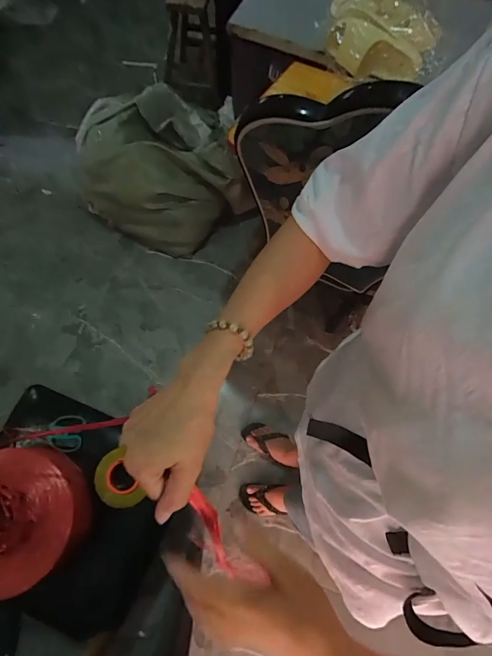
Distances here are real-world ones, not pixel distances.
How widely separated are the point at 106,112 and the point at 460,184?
1510mm

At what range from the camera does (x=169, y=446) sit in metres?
0.305

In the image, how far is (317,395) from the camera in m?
0.596

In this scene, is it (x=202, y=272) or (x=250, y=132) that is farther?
(x=202, y=272)

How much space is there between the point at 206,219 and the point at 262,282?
117.8 centimetres

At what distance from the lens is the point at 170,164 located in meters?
1.358

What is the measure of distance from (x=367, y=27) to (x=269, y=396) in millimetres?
1061

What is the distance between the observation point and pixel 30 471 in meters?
0.743

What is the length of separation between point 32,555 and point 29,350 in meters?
0.861

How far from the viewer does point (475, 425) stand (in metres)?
0.204

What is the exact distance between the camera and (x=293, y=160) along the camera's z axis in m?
0.586

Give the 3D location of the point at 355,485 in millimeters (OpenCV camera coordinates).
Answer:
(123, 177, 420)

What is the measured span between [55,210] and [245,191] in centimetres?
85.8

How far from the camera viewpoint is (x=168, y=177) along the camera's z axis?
1359 mm

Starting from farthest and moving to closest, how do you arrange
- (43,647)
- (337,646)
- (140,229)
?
(140,229) > (43,647) > (337,646)

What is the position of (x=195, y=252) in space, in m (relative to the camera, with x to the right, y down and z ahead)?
(-0.202, -0.304, 1.500)

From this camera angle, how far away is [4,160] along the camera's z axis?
63.94 inches

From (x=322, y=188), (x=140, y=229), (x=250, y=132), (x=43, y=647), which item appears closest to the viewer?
(x=322, y=188)

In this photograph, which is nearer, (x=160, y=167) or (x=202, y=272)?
(x=160, y=167)

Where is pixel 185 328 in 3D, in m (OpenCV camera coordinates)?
(-0.228, 0.003, 1.416)

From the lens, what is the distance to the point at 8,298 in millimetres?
1411

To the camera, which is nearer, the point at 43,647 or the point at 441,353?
the point at 441,353

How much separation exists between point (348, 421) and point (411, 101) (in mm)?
326
